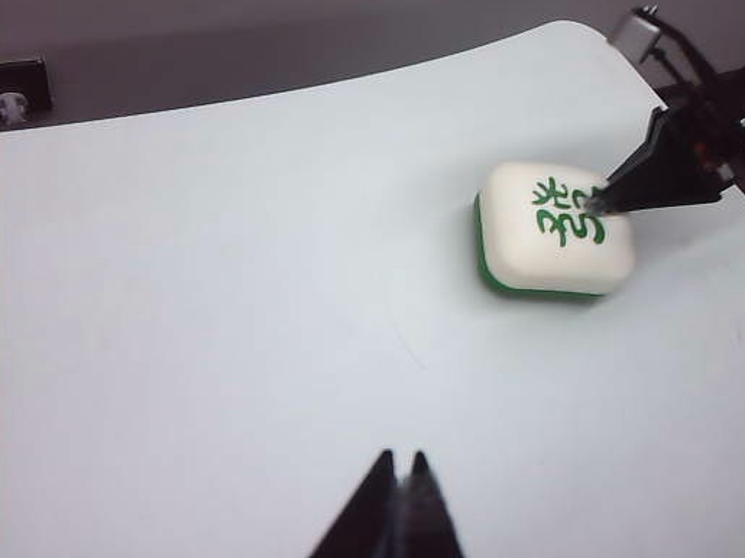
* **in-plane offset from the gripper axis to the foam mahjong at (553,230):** right: 6.5 cm, down: 13.8 cm
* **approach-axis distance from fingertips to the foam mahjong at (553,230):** 30.4 cm
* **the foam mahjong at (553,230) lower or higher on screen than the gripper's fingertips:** higher
